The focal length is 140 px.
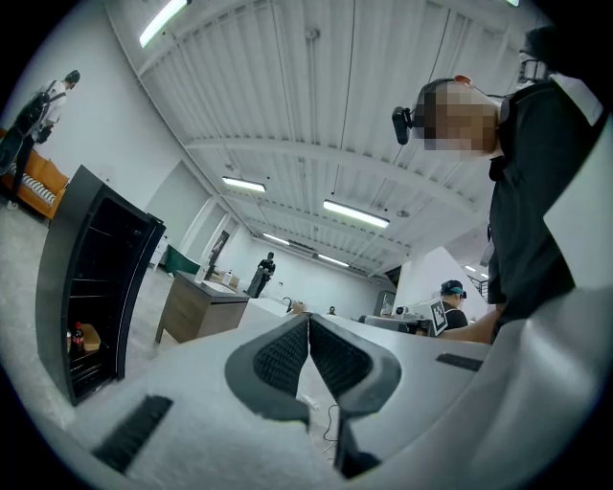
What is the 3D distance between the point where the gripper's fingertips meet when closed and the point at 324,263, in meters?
5.116

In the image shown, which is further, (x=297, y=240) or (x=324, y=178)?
(x=297, y=240)

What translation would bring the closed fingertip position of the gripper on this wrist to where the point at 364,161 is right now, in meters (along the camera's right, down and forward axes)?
(0.736, -1.121, 1.533)

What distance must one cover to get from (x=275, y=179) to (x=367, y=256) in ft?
11.962

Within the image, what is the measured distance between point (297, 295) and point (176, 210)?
448.7 centimetres

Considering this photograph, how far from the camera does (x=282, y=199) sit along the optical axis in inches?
137.58

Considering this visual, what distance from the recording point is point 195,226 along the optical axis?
12.036 ft

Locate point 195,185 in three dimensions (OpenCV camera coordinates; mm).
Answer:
(-3040, -1625, 3257)

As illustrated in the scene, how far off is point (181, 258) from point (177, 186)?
70.73 inches

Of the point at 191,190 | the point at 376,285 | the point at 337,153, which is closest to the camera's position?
the point at 337,153

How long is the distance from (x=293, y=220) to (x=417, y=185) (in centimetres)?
327.3

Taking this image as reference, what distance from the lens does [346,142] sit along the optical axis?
5.234ft

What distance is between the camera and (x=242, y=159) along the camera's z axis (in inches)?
100.34

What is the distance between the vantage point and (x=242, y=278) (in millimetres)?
5072

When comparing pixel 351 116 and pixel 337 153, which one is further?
pixel 337 153

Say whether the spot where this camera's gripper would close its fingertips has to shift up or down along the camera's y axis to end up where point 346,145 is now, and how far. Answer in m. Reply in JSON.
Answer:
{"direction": "up", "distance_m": 1.338}

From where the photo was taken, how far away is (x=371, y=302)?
4.718 m

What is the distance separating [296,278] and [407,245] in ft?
11.906

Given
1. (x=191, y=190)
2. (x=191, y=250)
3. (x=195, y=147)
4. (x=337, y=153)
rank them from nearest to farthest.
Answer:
(x=337, y=153), (x=195, y=147), (x=191, y=190), (x=191, y=250)

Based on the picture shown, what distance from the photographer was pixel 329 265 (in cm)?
511.9

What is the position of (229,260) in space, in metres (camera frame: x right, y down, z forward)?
(-2.999, 0.651, 5.236)

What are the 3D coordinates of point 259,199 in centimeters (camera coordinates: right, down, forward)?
(-133.5, -125.9, 387.9)

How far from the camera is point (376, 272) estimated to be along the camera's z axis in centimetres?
469.5

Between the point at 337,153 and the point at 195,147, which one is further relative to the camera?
the point at 195,147

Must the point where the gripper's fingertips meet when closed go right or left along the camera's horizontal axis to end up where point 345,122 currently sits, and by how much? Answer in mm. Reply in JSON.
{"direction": "right", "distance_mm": 440}

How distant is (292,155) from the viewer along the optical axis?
2.117m

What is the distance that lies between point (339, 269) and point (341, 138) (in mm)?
4225
